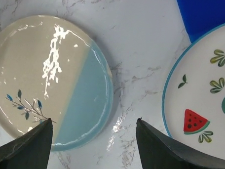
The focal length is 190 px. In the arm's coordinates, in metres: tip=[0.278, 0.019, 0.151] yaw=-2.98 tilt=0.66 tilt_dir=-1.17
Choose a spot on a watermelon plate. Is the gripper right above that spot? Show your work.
Watermelon plate: pixel (215, 103)
Spot straight below the gripper: (112, 92)
Error right in the image ≈ 0.139 m
Error up in the image ≈ -0.011 m
Image right, in the arm's axes = (cos(yaw), sin(yaw)) = (cos(-2.98), sin(-2.98)) = (-0.987, -0.161)
Image up, in the arm's axes = (-sin(yaw), cos(yaw)) = (0.161, -0.987)
Move = error right · image right + error up · image up = 0.139 · (-0.987, -0.161) + (-0.011) · (0.161, -0.987) = (-0.139, -0.012) m
Goal = tip + move = (0.278, 0.019) + (-0.139, -0.012) = (0.139, 0.007) m
Length of the move = √((-0.139)² + (-0.012)²) = 0.140 m
Lined up (within 0.02 m)? 0.140 ≥ 0.02, so no
